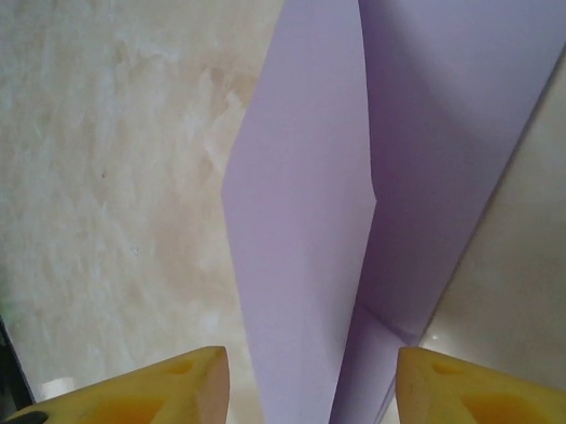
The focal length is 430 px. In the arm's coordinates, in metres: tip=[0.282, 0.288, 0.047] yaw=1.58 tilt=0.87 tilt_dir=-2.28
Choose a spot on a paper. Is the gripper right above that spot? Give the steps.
Paper: pixel (431, 44)
Where the gripper would land: (396, 340)
Error right in the image ~ 0.014 m
Error up in the image ~ 0.081 m
Image right, in the arm's axes = (cos(yaw), sin(yaw)) = (cos(1.58), sin(1.58)) = (-0.009, 1.000)
Image up, in the arm's axes = (-sin(yaw), cos(yaw)) = (-1.000, -0.009)
Move = error right * image right + error up * image up = 0.014 * (-0.009, 1.000) + 0.081 * (-1.000, -0.009) = (-0.081, 0.013) m
Goal = tip + move = (0.282, 0.288) + (-0.081, 0.013) = (0.201, 0.301) m
Length of the move = sqrt((-0.081)**2 + 0.013**2) = 0.082 m
Lined up (within 0.02 m)? 0.082 >= 0.02, so no
